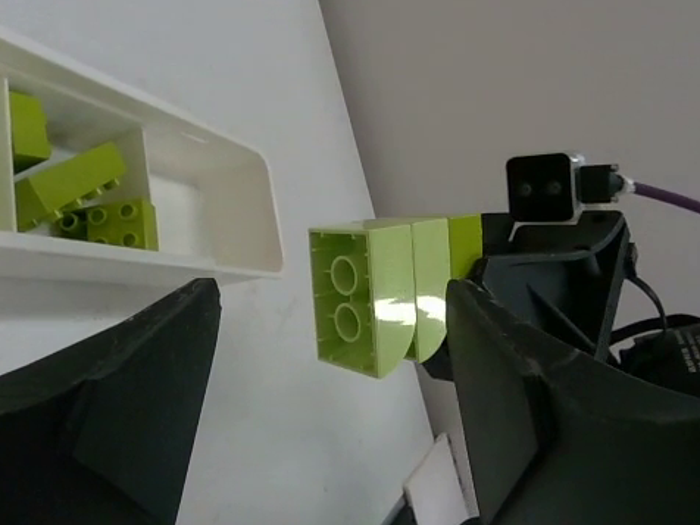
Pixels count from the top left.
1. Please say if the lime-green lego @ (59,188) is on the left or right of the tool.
left
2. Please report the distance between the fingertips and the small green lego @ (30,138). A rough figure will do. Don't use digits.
twenty centimetres
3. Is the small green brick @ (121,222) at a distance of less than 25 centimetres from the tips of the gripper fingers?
yes
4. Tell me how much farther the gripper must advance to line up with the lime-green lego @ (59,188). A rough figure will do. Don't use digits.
eleven centimetres
